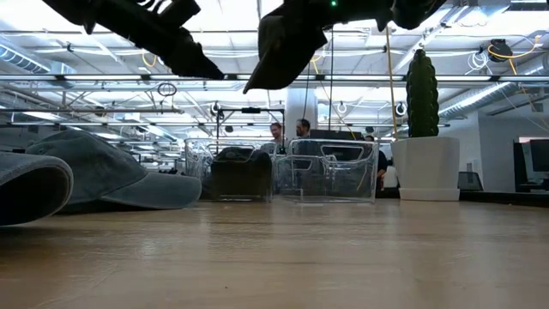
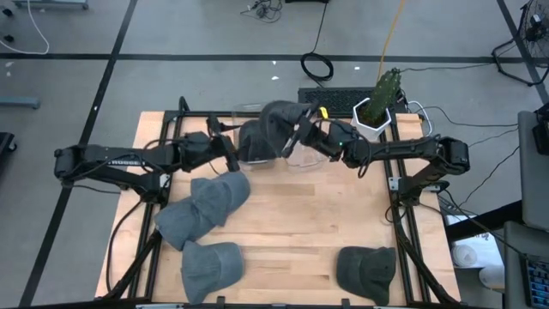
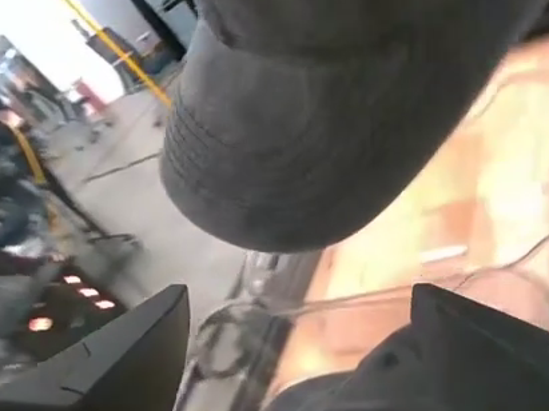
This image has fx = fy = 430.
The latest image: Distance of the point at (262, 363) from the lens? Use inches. The camera sees the point at (262, 363) at a depth of 15.9in.
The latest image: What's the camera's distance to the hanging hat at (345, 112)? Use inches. The hanging hat at (345, 112) sits 5.6in from the camera.
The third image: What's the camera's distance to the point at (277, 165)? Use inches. The camera is separated from the point at (277, 165) by 6.2in.
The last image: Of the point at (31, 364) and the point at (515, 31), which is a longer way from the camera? Given the point at (31, 364) and the point at (515, 31), the farther one from the lens is the point at (31, 364).
